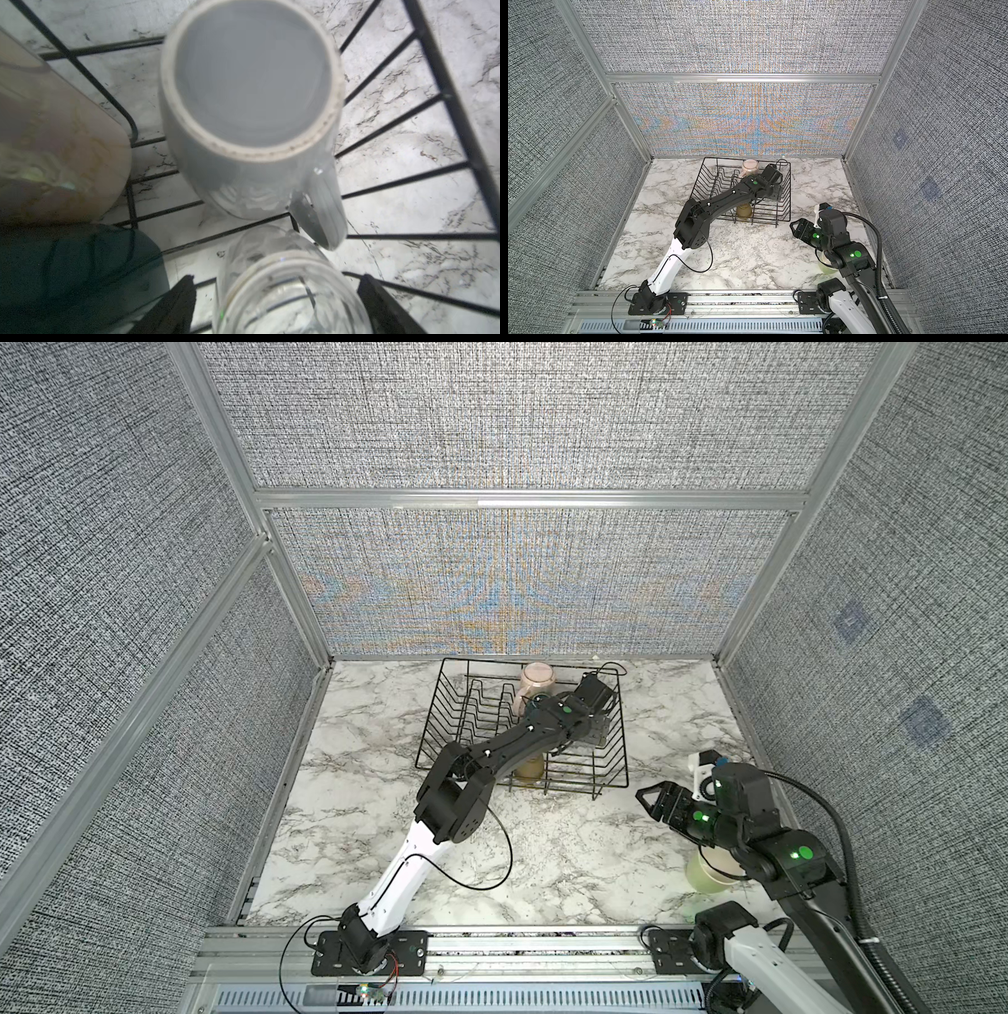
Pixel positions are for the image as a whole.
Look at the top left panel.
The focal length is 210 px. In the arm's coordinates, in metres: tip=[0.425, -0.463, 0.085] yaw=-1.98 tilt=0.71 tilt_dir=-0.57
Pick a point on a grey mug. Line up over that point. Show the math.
Grey mug: at (248, 85)
Spot straight below the gripper: (260, 259)
Error right in the image ~ -0.013 m
Error up in the image ~ 0.063 m
Image right, in the arm's axes = (cos(yaw), sin(yaw)) = (cos(-1.98), sin(-1.98)) = (-0.398, -0.917)
Image up, in the arm's axes = (-sin(yaw), cos(yaw)) = (0.917, -0.398)
Move = error right * image right + error up * image up = -0.013 * (-0.398, -0.917) + 0.063 * (0.917, -0.398) = (0.063, -0.013) m
Target = tip + move = (0.425, -0.463) + (0.063, -0.013) = (0.488, -0.476) m
Length of the move = sqrt(0.063**2 + (-0.013)**2) = 0.064 m
Lined up to begin with (within 0.02 m)? 0.064 >= 0.02, so no
